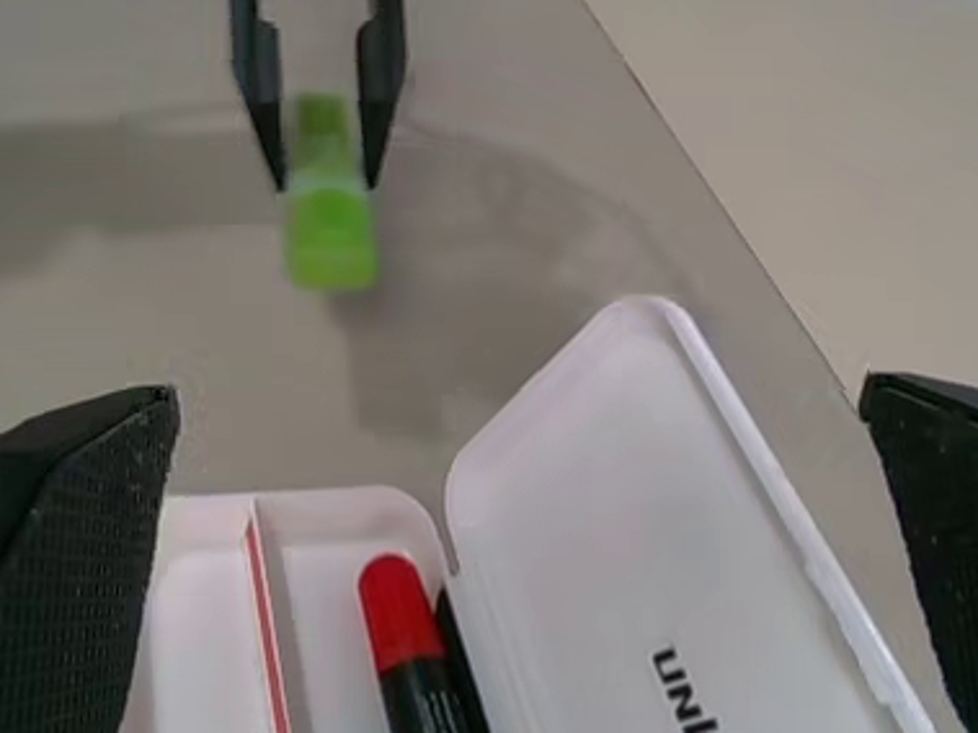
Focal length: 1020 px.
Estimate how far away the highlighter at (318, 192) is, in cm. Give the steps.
True span: about 2.6 cm
Opposite edges: (285, 192), (367, 192)
Span in the image = 367 - 285 = 82 px
Distance from the camera = focal length * true span / span in the image = 1020 * 2.6 / 82 = 32.3 cm
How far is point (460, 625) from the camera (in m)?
0.269
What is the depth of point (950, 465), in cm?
8.6
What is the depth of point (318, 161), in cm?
32.4
